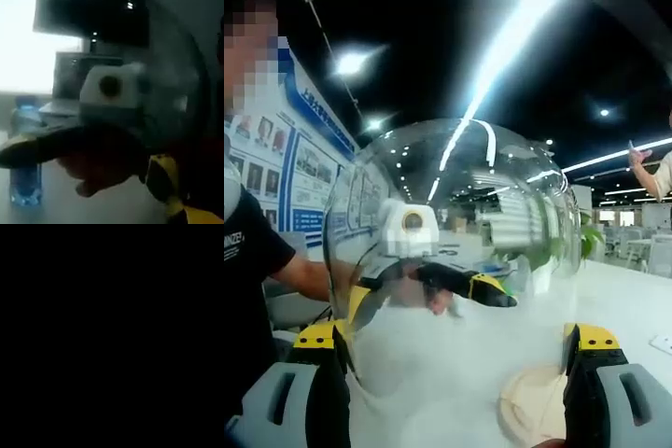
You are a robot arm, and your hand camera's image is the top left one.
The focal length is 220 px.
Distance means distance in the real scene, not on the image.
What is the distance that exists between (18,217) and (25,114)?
0.19 metres

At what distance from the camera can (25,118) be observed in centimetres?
35.9

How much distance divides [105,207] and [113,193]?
2.64 inches

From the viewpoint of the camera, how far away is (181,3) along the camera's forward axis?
112.0 centimetres

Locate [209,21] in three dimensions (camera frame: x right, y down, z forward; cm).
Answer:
(60.3, -51.3, 111.3)

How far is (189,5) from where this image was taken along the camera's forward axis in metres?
1.12

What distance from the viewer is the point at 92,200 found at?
0.45 metres

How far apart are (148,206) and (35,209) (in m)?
0.24

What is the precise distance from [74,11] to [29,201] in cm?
85.7

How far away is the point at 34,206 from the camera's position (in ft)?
1.25

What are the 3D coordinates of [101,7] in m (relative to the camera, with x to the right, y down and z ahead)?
(-0.029, -0.512, 0.984)

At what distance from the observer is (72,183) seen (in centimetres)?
51.8

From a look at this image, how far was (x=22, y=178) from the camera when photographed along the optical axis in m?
0.36

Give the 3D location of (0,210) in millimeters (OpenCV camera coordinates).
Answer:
(-203, 191, 342)

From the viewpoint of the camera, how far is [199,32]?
112.7 cm

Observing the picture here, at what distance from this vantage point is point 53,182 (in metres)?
0.51
